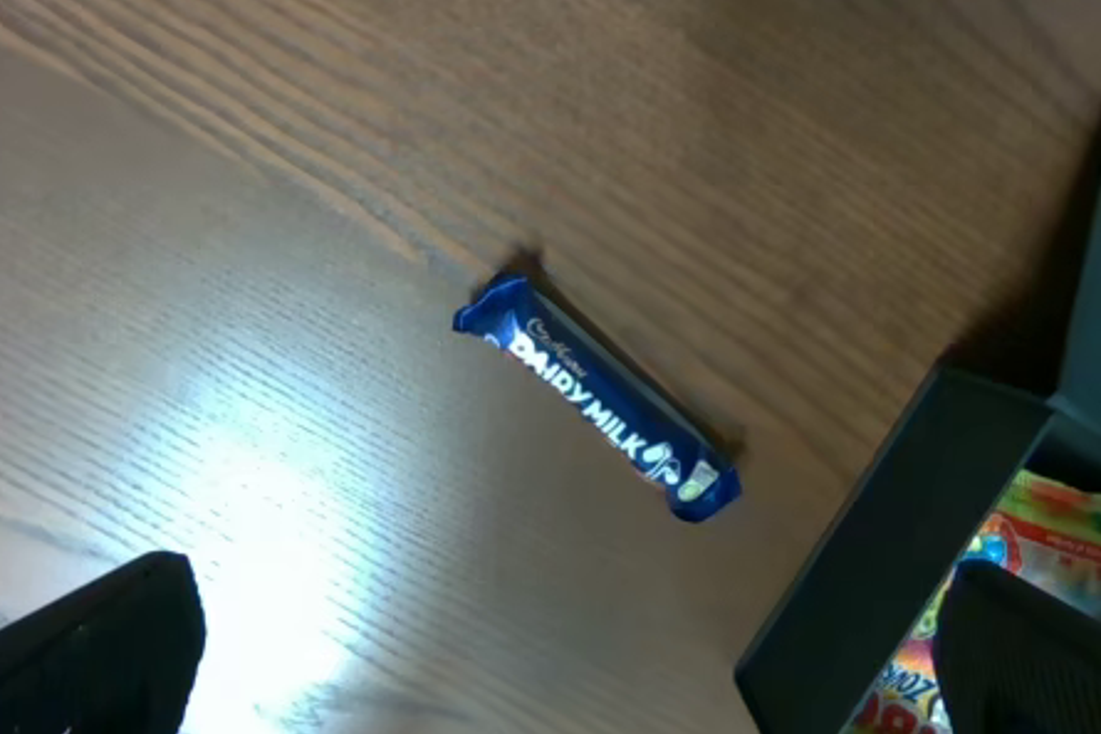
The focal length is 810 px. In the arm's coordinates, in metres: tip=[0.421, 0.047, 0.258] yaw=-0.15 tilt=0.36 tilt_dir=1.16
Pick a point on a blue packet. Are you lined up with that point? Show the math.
Blue packet: at (515, 317)
Spot straight below the gripper: (503, 334)
Offset right in the picture ≈ 0.005 m
Offset up in the picture ≈ 0.008 m
Picture right, in the arm's axes = (cos(yaw), sin(yaw)) = (cos(-0.15), sin(-0.15)) = (0.989, -0.149)
Picture up, in the arm's axes = (-sin(yaw), cos(yaw)) = (0.149, 0.989)
Move = offset right * picture right + offset up * picture up = 0.005 * (0.989, -0.149) + 0.008 * (0.149, 0.989) = (0.006, 0.007) m
New position = tip + move = (0.421, 0.047) + (0.006, 0.007) = (0.427, 0.054) m
Length of the move = sqrt(0.006^2 + 0.007^2) = 0.009 m
Lined up (within 0.02 m)? 0.009 < 0.02, so yes
